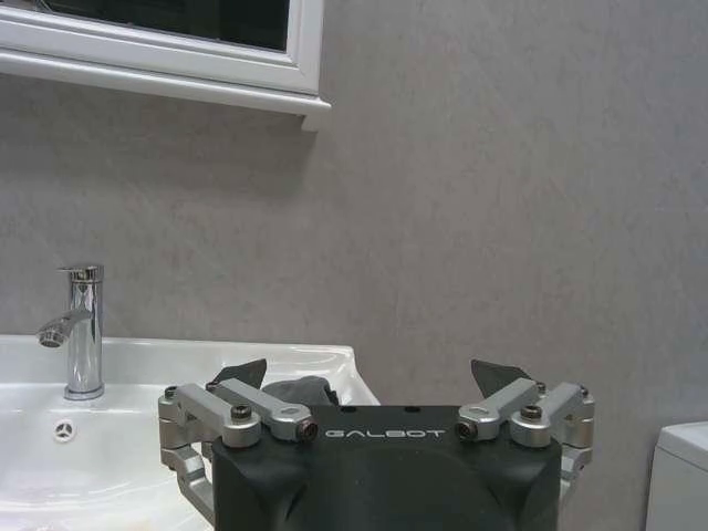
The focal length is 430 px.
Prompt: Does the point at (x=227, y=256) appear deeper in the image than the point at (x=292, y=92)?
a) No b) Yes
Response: b

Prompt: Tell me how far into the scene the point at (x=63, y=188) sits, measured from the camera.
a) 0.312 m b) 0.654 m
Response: b

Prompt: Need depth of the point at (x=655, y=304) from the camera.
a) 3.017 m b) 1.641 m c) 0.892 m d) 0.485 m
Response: c

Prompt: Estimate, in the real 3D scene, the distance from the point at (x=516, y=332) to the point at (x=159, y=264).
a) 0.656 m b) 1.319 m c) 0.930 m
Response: a

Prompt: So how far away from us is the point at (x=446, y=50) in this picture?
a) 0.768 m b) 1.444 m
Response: a

